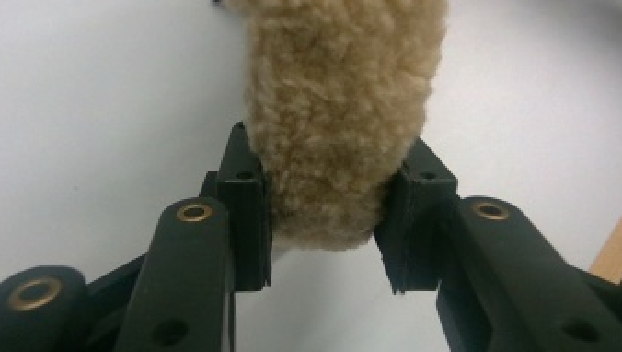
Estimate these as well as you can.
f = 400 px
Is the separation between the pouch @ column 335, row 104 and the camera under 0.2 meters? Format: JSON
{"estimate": true}
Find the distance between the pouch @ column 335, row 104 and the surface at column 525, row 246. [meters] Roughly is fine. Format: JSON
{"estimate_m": 0.04}
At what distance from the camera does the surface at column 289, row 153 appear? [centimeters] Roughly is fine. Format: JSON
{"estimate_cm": 9}
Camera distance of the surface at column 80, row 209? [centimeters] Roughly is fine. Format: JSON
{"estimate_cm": 12}
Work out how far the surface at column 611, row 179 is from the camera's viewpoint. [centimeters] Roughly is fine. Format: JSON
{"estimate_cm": 22}
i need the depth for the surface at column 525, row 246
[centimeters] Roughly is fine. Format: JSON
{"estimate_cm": 7}
